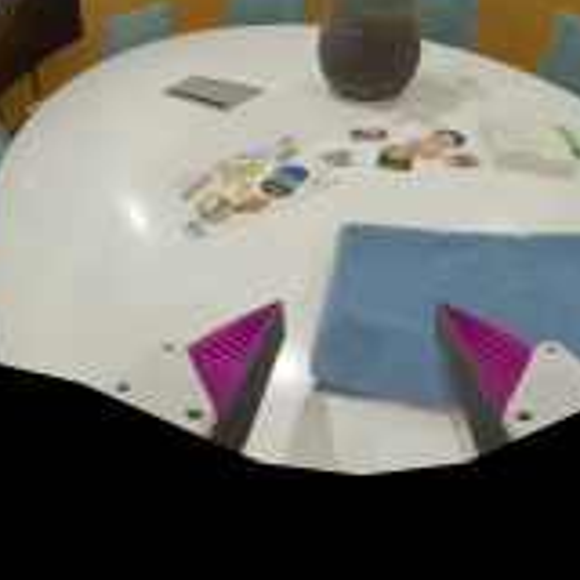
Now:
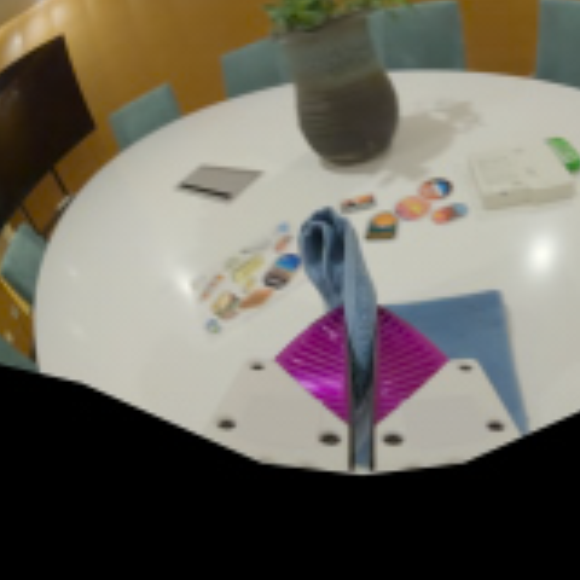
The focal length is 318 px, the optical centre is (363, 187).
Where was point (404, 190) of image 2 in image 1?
[416, 132]
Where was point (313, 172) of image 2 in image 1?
[320, 99]
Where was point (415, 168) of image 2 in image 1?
[427, 116]
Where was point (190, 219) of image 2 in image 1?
[177, 121]
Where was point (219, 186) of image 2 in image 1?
[213, 96]
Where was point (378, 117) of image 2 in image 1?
[404, 60]
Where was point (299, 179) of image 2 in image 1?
[304, 102]
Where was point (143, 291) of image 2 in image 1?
[112, 186]
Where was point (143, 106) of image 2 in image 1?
[139, 19]
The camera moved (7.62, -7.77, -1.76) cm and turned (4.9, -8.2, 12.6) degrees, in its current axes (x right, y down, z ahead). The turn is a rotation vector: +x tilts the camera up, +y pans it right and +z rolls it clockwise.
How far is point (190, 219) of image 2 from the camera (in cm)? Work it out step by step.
Same point in image 1: (177, 121)
Lens distortion: too large to triangulate
Estimated depth ~ 63.1 cm
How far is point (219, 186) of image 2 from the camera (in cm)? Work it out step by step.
Same point in image 1: (213, 96)
Lens distortion: too large to triangulate
Estimated depth ~ 71.0 cm
